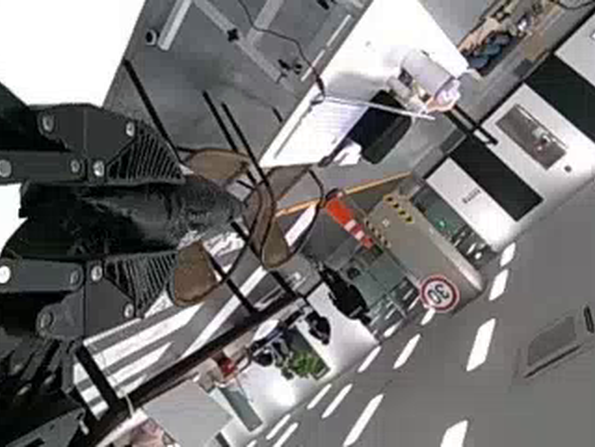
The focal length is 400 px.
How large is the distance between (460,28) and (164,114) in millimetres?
2925

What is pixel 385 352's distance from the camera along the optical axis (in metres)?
8.79

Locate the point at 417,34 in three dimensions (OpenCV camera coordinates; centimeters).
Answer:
(37.1, -58.5, 122.9)

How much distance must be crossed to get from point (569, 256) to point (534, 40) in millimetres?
2972

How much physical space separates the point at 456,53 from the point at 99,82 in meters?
1.52

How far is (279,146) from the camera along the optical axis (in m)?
1.16

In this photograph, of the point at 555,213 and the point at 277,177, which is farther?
the point at 555,213

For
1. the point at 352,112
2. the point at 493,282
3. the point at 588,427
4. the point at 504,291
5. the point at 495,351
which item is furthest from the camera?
the point at 493,282

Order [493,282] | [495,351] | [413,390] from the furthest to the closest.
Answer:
[493,282], [413,390], [495,351]

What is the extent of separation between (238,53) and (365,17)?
3.406 feet

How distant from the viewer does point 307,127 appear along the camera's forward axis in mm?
1175

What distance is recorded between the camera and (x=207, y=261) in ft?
6.11

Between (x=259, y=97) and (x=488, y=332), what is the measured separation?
4.62 m

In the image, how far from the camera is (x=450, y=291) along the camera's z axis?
4651 mm

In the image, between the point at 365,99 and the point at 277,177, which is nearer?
the point at 365,99

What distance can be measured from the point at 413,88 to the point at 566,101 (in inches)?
348.80

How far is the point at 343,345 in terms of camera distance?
10.40 m

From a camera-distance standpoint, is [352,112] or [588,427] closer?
[352,112]

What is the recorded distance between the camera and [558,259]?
566.2 cm

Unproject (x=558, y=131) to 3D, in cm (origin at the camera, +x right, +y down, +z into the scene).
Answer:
(554.5, -195.8, 836.0)

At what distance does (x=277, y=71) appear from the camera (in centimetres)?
117.7

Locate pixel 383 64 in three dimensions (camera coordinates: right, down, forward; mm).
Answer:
(266, -489, 1226)

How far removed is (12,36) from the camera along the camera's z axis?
0.40 metres
